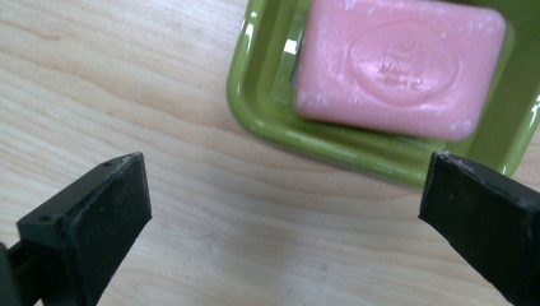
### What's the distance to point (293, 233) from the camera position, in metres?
Around 0.156 metres.

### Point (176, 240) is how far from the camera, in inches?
Around 6.4 inches.

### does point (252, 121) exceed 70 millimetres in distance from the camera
Yes.

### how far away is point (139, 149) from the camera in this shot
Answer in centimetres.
Around 15.6 centimetres.

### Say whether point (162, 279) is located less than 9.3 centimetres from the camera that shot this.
No.

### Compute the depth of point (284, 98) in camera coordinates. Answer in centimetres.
Around 14.4 centimetres.

